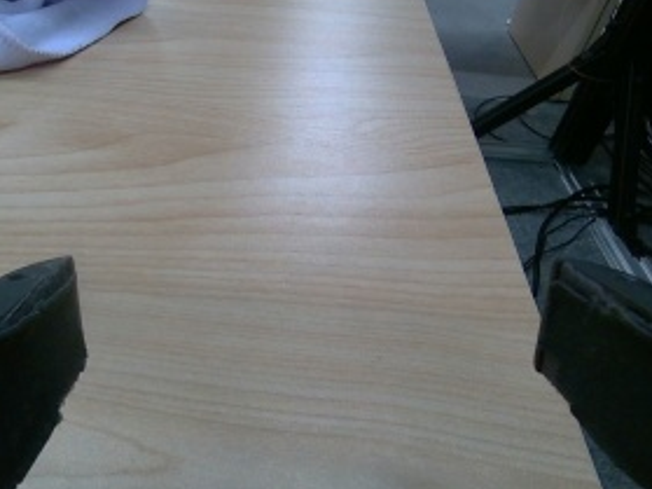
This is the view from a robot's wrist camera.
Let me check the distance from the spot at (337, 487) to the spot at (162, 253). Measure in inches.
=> It comes to 3.5in.
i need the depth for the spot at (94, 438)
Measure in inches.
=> Roughly 4.6in.
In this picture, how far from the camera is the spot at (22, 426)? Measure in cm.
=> About 6.6cm from the camera.
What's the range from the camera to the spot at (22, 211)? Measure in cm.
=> 16.6cm or so.
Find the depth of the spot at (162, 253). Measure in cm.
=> Roughly 16.1cm from the viewpoint.
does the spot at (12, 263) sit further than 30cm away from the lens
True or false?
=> False.
